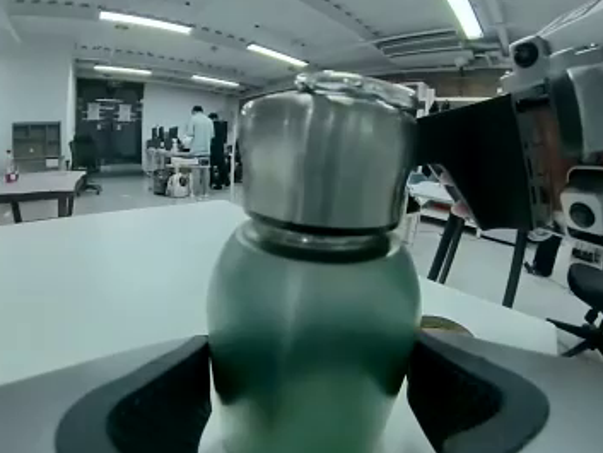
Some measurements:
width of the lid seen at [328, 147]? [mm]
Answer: 53 millimeters.
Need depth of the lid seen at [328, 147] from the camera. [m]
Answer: 0.066 meters.
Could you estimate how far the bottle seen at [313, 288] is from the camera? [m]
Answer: 0.072 meters.
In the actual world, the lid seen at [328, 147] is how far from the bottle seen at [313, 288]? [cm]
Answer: 3.9 centimeters.
